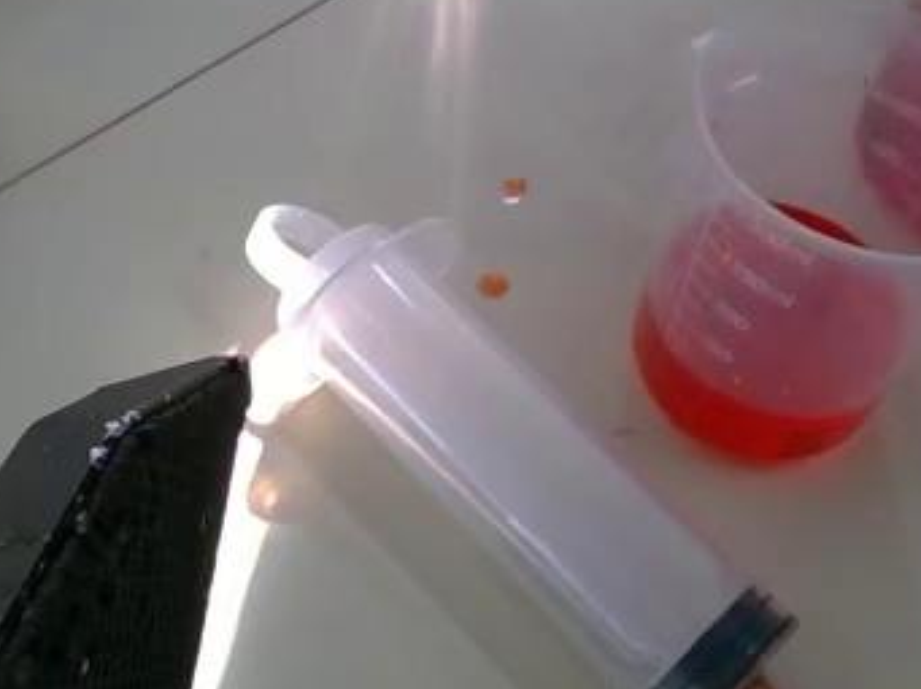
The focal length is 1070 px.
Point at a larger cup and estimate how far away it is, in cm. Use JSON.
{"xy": [862, 160], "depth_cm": 26.2}
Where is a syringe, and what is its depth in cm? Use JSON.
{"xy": [684, 633], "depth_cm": 21.2}
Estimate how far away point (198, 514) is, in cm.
8.6
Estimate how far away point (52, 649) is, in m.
0.06
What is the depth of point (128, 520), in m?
0.07
